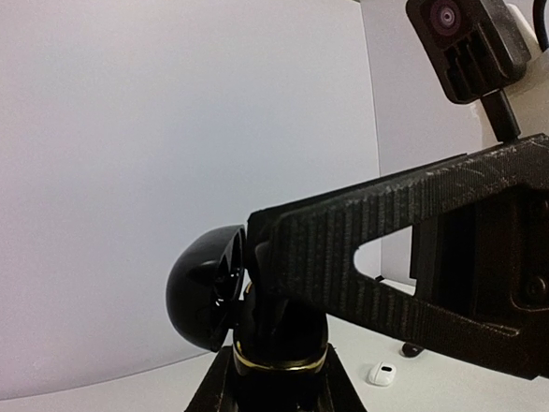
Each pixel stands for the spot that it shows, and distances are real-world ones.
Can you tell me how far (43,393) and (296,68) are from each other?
3.087ft

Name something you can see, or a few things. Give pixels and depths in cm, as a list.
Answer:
- black charging case [275,336]: 7.0 cm
- small white earbud [383,375]: 48.1 cm

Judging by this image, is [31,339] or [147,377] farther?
[147,377]

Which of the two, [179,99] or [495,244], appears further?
[179,99]

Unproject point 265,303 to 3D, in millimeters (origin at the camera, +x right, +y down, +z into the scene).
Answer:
(-2, 22, 71)

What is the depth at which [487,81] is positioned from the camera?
0.09 m

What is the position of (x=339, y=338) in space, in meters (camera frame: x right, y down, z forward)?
(0.143, 0.294, 0.658)

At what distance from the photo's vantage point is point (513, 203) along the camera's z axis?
64 millimetres

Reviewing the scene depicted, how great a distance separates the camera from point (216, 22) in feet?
2.01

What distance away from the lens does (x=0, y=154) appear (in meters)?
0.40

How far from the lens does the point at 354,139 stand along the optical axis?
89.1cm

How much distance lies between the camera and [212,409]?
0.195ft

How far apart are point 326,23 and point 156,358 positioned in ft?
3.12

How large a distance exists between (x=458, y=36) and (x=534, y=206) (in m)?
0.07

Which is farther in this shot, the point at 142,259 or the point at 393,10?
the point at 393,10

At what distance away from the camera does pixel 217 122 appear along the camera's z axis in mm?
639

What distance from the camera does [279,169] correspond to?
0.74 metres

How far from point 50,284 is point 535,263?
0.63 meters
